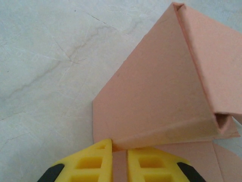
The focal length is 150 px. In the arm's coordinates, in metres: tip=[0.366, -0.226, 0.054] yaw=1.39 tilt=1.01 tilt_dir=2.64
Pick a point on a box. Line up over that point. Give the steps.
Box: pixel (158, 95)
Going straight down, the gripper lands at: (119, 147)
Gap right in the picture ≈ -0.010 m (measured parallel to the ground, though from here the point appears right of the landing spot)
Gap up in the picture ≈ 0.011 m
Picture right, in the arm's axes = (cos(yaw), sin(yaw)) = (cos(1.39), sin(1.39)) = (0.180, 0.984)
Picture up, in the arm's axes = (-sin(yaw), cos(yaw)) = (-0.984, 0.180)
Move = gap right × picture right + gap up × picture up = -0.010 × (0.180, 0.984) + 0.011 × (-0.984, 0.180) = (-0.013, -0.008) m
New position = tip + move = (0.366, -0.226) + (-0.013, -0.008) = (0.353, -0.234) m
Distance to move = √((-0.013)² + (-0.008)²) = 0.015 m
Lined up to begin with (within 0.02 m)? 0.015 < 0.02, so yes
